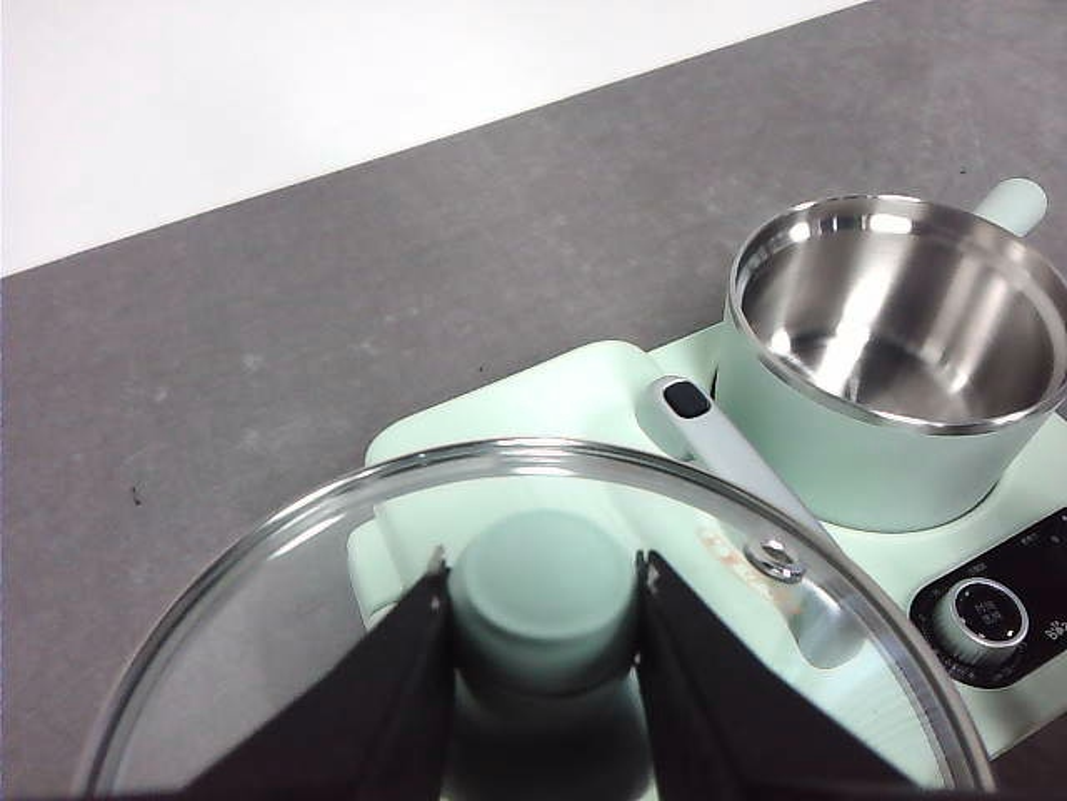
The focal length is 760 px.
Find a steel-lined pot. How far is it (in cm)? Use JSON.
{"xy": [894, 357], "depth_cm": 43.9}
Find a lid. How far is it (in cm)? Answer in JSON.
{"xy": [260, 626], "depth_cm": 15.9}
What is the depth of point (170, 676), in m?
0.148
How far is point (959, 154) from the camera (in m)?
0.667
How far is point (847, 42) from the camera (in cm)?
80.0
